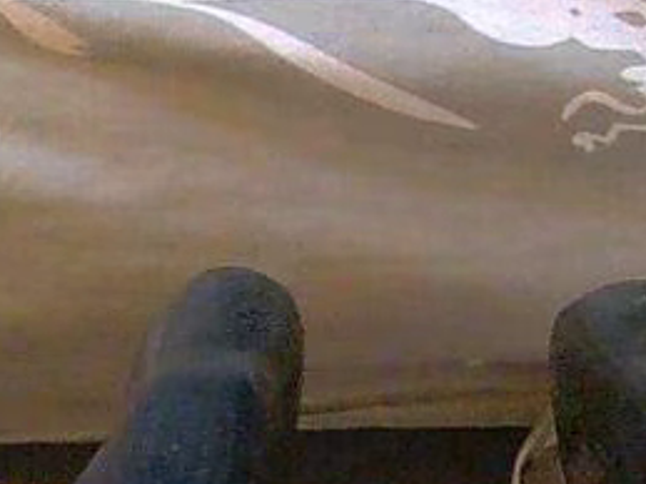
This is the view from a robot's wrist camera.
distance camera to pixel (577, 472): 0.095 metres.
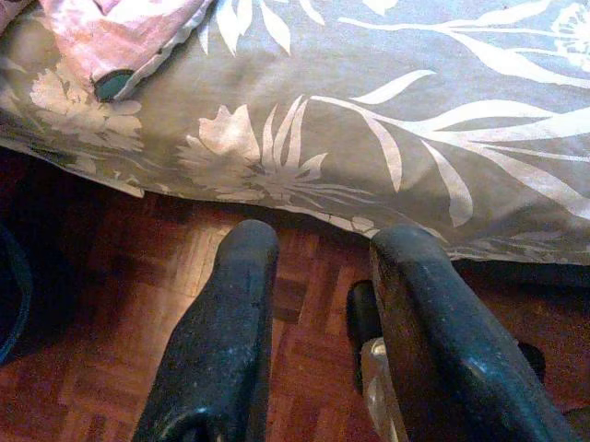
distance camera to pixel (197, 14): 0.251 metres.
